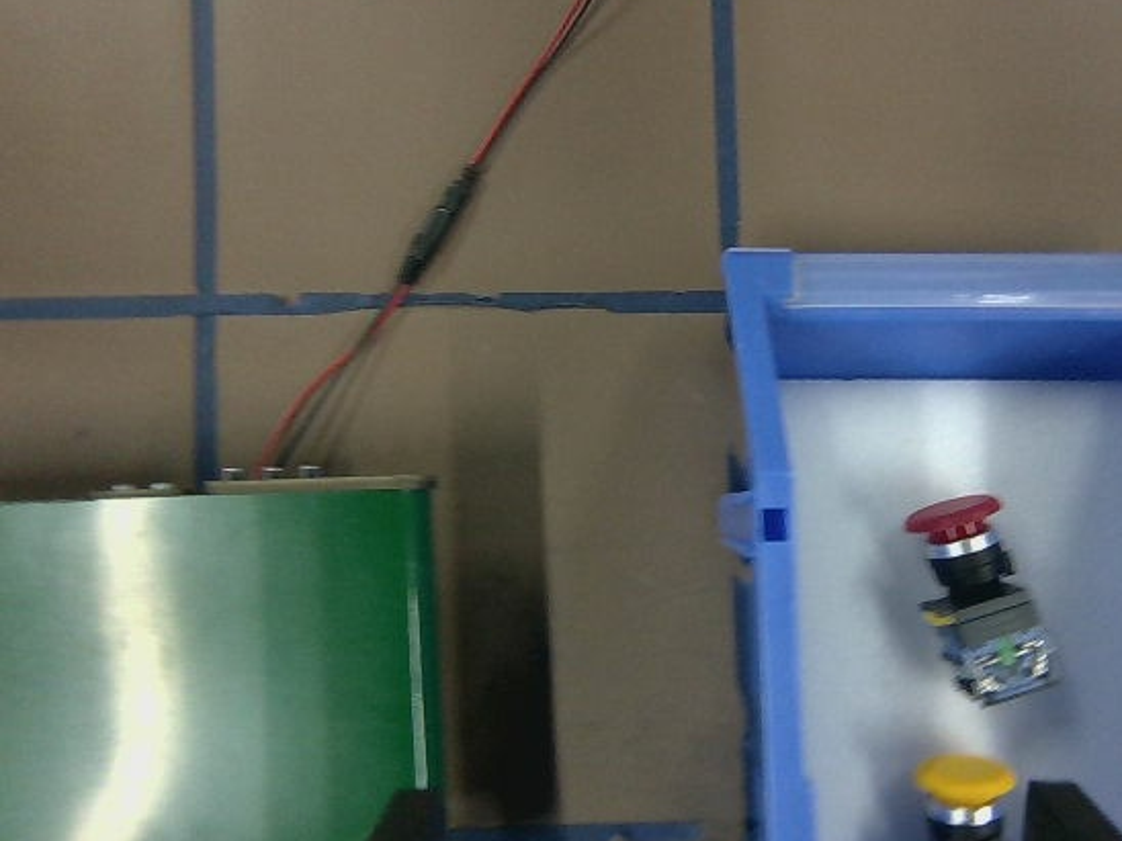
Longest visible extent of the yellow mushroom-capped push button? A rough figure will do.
4 cm
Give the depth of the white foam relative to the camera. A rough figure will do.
41 cm
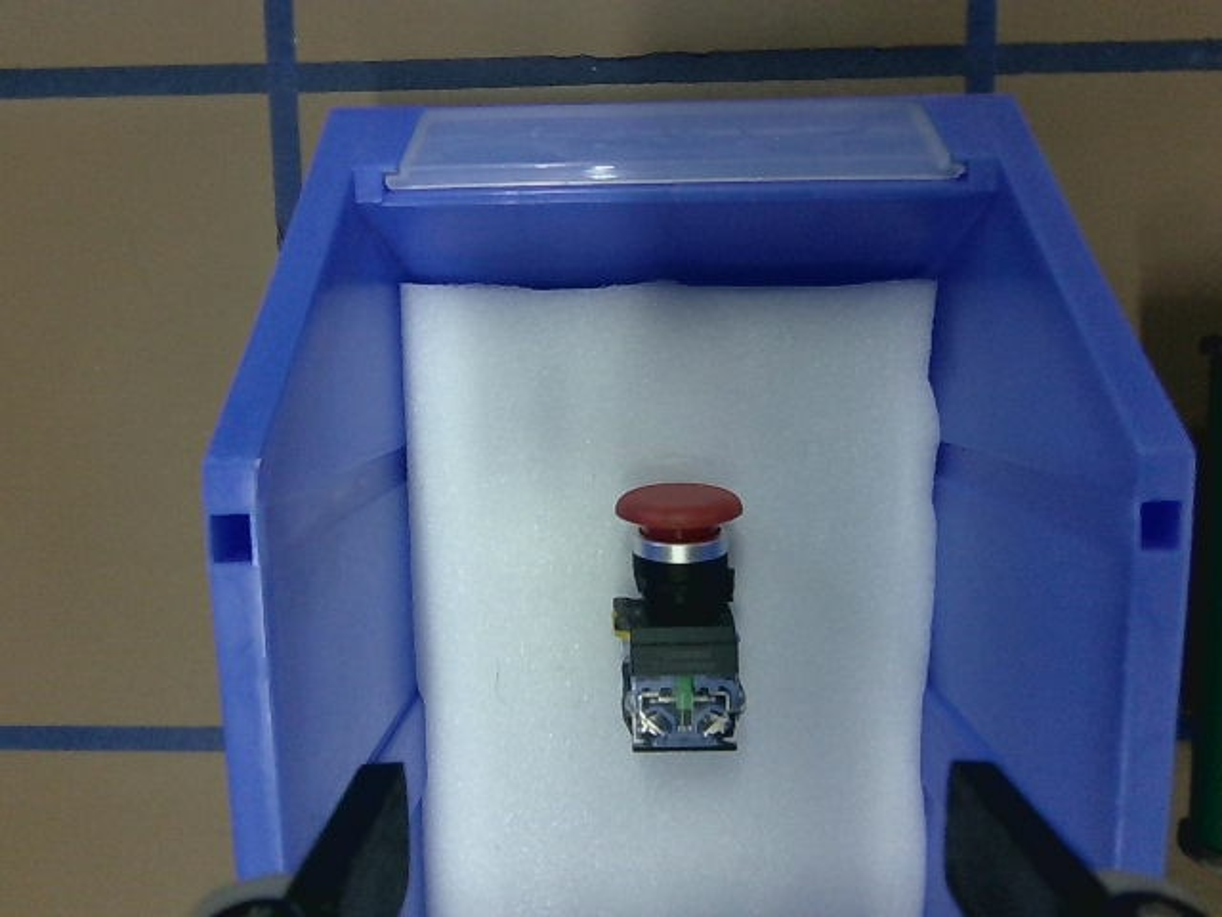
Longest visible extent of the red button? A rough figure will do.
4 cm
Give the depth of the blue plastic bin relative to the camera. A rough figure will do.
21 cm
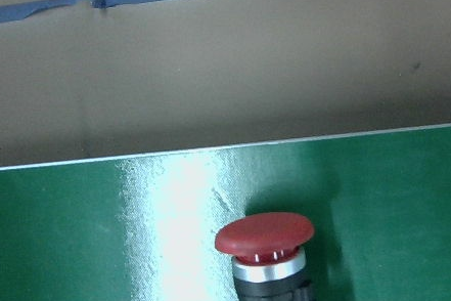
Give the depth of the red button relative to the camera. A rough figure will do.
18 cm
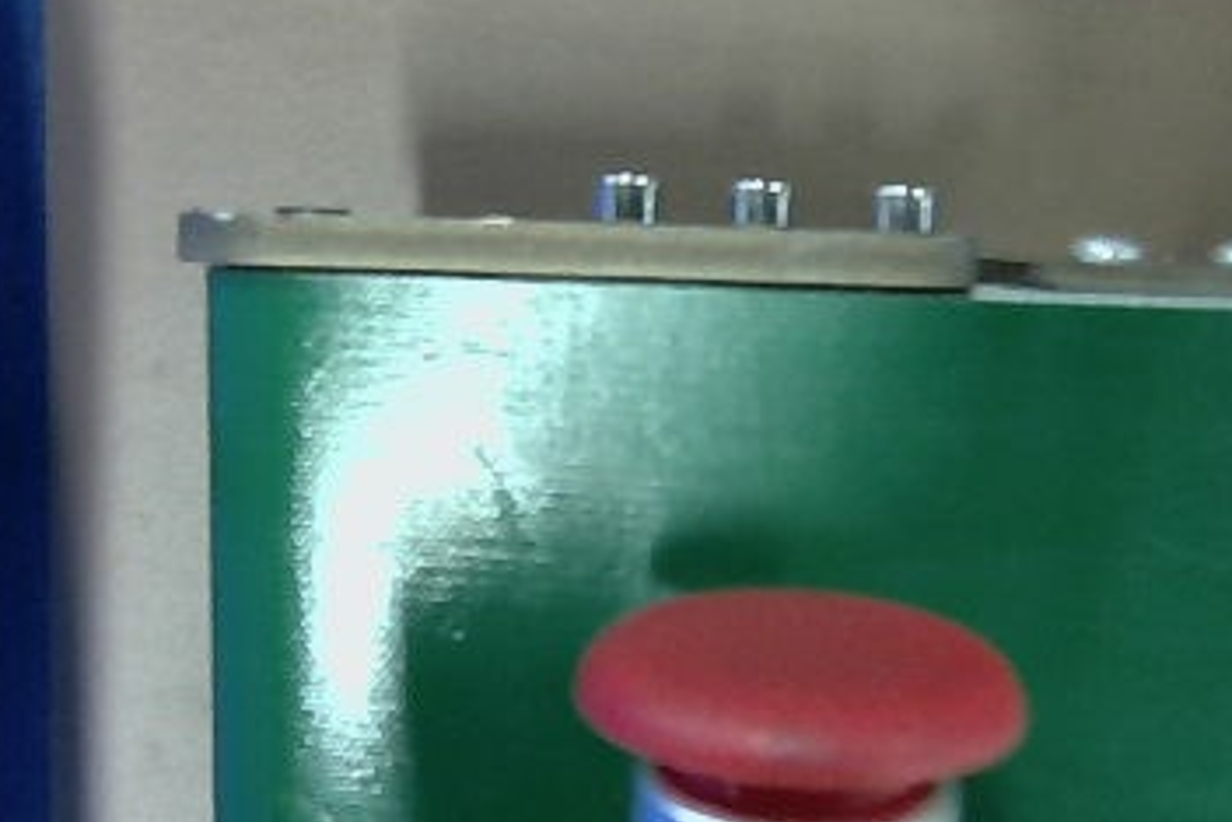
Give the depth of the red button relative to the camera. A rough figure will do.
14 cm
